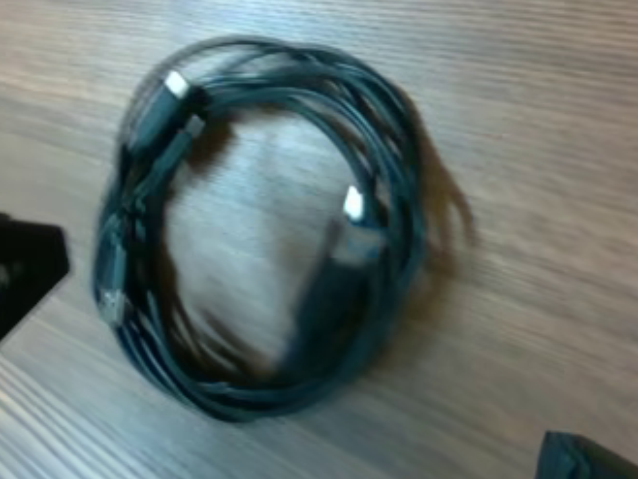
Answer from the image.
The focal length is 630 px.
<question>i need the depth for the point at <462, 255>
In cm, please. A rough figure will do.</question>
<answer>around 20 cm</answer>
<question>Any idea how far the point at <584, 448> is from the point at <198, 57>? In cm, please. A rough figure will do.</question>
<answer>around 21 cm</answer>
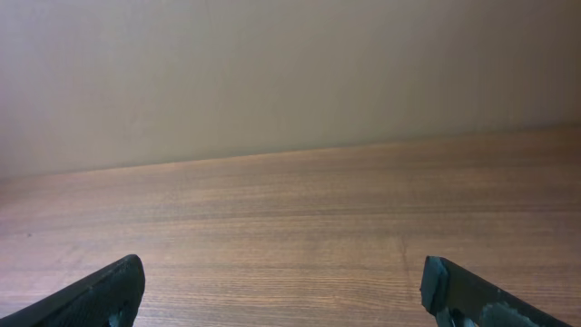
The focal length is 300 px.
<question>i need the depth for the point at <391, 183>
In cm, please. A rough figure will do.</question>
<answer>around 46 cm</answer>
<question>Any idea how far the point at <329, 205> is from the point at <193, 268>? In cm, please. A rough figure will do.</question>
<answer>around 21 cm</answer>
